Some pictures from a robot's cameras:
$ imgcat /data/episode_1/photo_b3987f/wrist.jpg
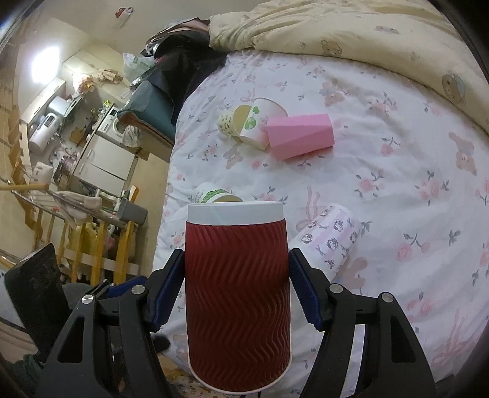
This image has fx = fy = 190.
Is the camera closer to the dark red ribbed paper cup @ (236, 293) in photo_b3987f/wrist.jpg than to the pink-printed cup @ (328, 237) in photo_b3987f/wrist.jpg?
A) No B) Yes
B)
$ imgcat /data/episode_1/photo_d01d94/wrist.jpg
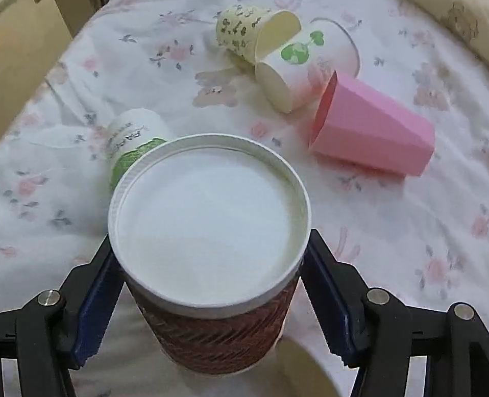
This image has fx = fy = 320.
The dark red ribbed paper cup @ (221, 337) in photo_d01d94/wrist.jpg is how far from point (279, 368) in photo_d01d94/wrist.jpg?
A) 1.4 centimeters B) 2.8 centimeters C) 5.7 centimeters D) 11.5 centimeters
D)
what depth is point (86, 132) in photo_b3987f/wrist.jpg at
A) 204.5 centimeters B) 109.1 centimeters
A)
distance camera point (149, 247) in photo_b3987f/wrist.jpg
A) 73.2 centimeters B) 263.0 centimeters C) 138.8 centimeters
C)
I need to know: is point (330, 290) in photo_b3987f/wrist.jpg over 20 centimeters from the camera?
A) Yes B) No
B)
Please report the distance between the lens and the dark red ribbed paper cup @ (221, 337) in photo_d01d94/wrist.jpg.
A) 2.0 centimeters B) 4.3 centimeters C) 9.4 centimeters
C)
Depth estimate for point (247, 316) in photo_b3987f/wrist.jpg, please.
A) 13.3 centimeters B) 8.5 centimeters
B)
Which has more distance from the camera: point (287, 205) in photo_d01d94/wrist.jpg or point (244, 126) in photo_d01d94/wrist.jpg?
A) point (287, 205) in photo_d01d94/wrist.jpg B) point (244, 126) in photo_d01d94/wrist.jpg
B)
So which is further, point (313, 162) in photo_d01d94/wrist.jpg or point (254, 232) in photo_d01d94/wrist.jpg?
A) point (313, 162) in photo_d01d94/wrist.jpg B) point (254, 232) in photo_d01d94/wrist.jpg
A)
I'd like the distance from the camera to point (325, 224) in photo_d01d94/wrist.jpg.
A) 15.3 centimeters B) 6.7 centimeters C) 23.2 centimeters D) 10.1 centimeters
C)
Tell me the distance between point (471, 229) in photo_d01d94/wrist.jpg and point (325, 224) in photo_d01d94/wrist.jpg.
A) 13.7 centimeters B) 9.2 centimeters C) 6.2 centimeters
A)
